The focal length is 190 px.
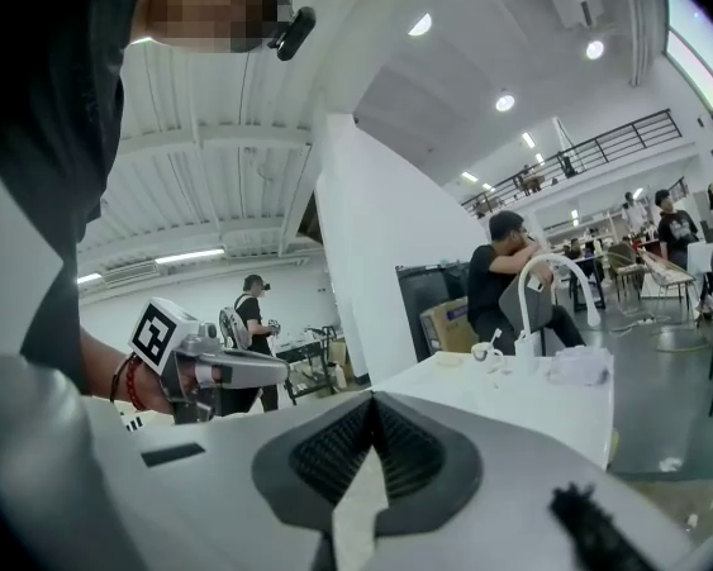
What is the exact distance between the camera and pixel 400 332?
1082 millimetres

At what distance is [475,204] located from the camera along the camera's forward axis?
546.5 centimetres

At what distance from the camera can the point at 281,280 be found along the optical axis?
404.6 cm

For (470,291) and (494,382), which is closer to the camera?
(494,382)

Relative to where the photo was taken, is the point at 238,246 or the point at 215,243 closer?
the point at 215,243

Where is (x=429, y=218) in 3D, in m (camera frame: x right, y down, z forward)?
(1.113, -1.048, 2.741)

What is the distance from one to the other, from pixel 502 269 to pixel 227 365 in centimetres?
116.4

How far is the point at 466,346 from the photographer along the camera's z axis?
4.061 feet

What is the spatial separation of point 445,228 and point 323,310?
9.711 feet

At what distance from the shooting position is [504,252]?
0.964 metres

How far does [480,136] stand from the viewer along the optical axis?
4.263 metres

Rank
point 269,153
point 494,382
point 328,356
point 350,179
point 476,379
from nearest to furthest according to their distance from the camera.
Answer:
1. point 494,382
2. point 476,379
3. point 350,179
4. point 269,153
5. point 328,356

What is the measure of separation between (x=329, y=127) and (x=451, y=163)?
5.925 meters

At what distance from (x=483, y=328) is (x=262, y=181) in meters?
2.752

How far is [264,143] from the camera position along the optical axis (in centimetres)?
146.0

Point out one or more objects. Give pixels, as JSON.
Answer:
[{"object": "toothbrush", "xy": [494, 338]}]

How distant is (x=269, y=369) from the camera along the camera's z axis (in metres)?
0.206

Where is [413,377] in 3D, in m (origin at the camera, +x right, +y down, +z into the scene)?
(0.220, 0.364, 0.680)
